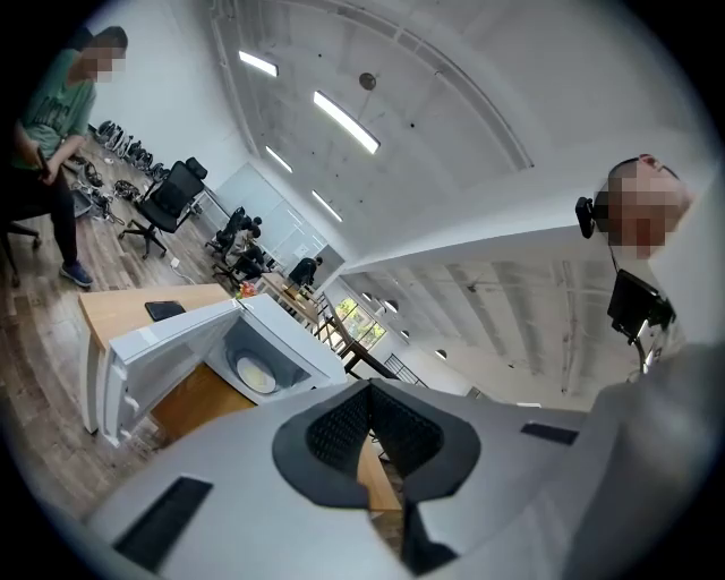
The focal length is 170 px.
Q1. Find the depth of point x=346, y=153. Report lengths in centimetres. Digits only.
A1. 324.1

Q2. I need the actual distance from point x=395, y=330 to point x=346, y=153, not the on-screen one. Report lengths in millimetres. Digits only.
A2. 6262

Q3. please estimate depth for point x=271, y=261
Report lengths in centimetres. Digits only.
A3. 474.6

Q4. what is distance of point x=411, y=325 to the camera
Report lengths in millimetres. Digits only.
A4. 6900

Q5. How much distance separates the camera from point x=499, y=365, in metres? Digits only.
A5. 4.686

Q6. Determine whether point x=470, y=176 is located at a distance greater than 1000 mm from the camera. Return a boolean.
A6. True

